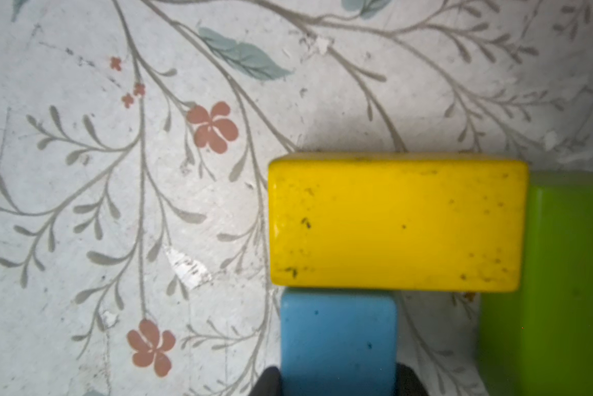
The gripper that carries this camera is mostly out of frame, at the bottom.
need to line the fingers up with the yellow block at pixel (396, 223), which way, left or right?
Right.
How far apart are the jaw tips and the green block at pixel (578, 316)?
61 millimetres.
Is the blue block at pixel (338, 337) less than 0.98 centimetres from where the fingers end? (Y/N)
N.
